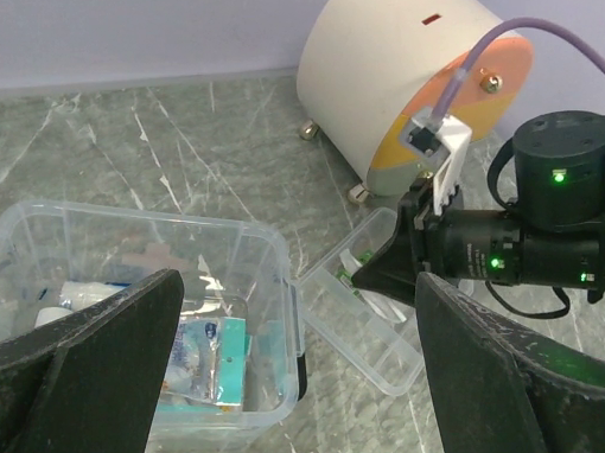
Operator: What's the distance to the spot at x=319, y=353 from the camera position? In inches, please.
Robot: Its depth is about 18.9 in.
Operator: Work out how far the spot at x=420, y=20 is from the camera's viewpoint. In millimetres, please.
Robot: 470 mm or so.
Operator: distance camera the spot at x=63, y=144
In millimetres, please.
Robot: It's roughly 538 mm from the lens.
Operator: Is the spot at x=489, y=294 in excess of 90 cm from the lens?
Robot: no
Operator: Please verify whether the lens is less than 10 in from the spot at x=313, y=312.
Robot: no
